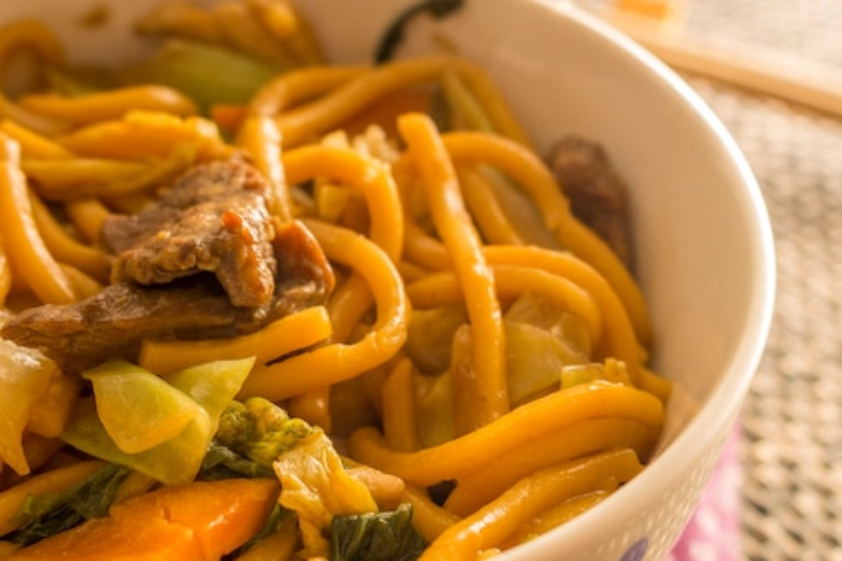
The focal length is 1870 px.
- Compare the depth of the yellow noodle strand seen at (461,259) and the sliced carrot seen at (211,511); which is closer to the camera? Return JSON.
- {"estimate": "sliced carrot"}
- how wide is the cooked meat piece seen at (202,233), more than 0.4 inches? Return JSON.
- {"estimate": true}
- From where this photo was taken, how far away is the cooked meat piece seen at (202,233) in inches? A rough figure will do. Return JSON.
- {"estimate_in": 11}
